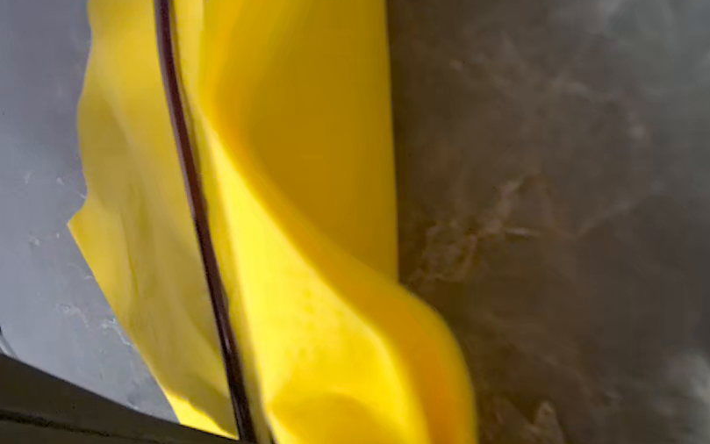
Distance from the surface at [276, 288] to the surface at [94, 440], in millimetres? 83 mm.
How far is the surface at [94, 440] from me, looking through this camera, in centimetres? 14.2 cm.
